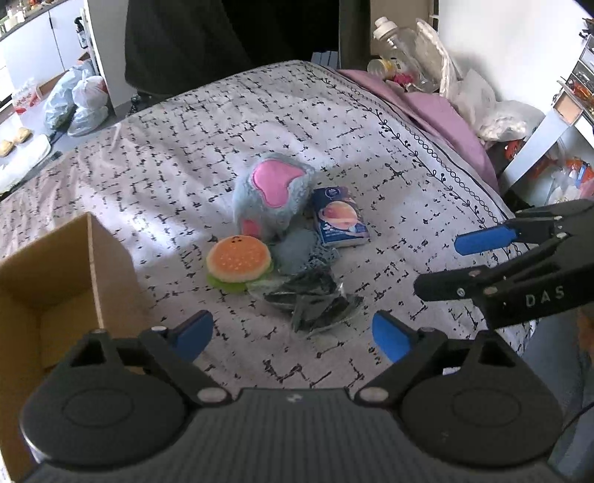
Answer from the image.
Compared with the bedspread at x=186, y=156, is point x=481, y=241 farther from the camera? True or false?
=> False
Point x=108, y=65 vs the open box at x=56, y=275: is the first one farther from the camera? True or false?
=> True
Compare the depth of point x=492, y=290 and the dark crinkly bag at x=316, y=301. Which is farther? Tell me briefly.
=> The dark crinkly bag at x=316, y=301.
